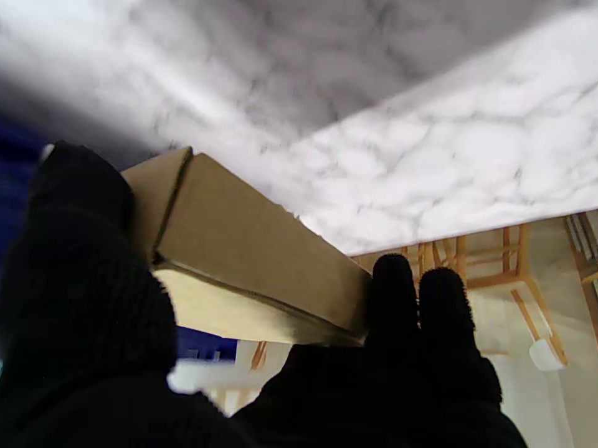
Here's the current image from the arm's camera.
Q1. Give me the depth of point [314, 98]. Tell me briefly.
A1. Roughly 0.209 m.

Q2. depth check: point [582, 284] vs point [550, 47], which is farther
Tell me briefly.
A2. Point [582, 284] lies farther out.

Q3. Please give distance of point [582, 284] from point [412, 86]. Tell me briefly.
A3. Just about 0.562 m.

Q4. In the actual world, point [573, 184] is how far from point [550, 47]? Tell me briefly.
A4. I'd say 0.167 m.

